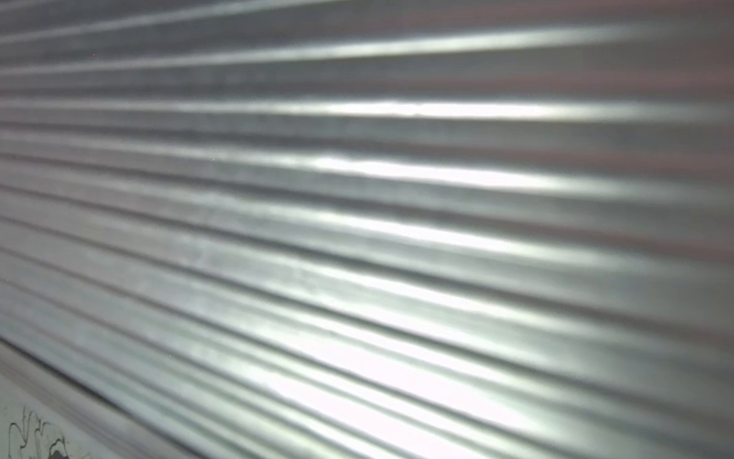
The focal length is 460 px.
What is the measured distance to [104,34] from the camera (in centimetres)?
5.9

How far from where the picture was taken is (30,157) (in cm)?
7.0

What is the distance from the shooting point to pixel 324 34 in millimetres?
46

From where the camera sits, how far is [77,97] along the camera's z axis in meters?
0.063

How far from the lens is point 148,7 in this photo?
0.182 feet

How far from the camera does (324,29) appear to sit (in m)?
0.046

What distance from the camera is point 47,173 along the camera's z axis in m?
0.068

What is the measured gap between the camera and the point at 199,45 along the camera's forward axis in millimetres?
53

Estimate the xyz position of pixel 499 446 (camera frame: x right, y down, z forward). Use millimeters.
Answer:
(12, 19, 46)

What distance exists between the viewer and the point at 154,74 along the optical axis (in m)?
0.057
